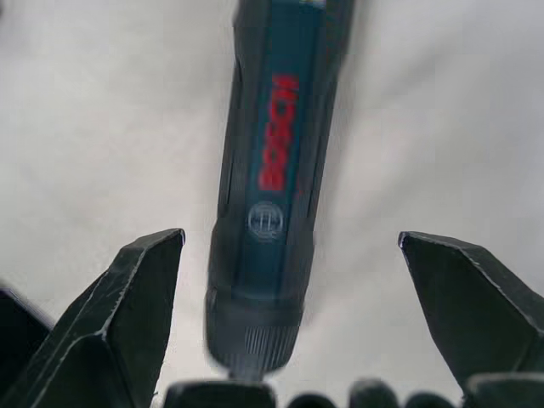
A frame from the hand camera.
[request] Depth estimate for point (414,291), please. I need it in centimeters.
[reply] 12.4 centimeters
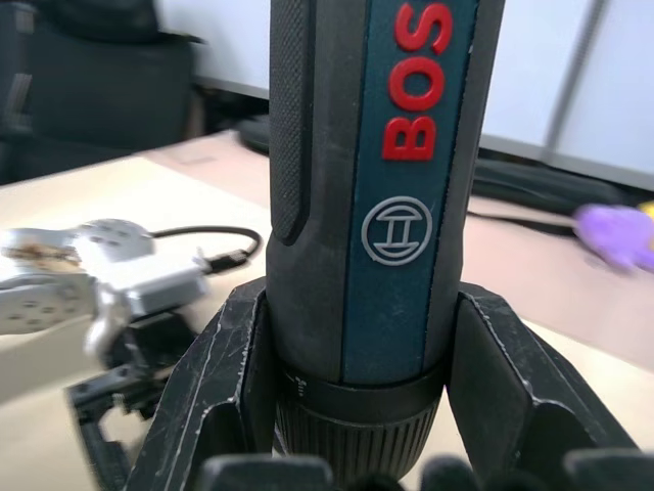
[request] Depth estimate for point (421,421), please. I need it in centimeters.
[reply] 8.1 centimeters
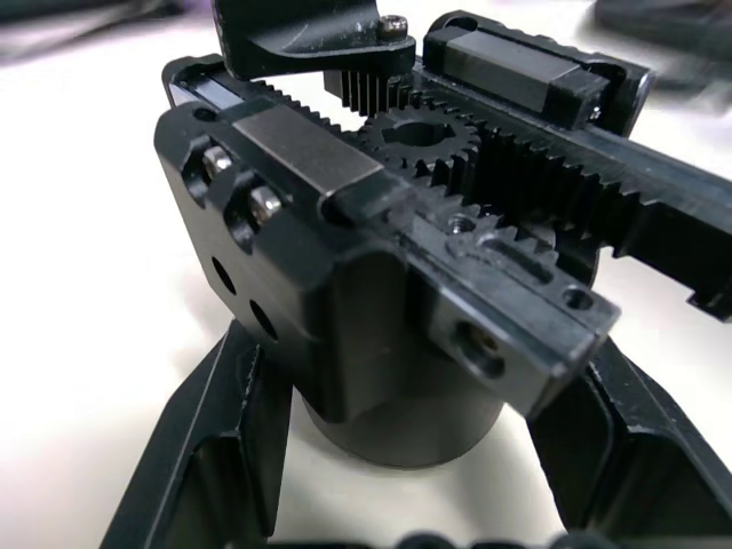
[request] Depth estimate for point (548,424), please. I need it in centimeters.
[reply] 7.5 centimeters
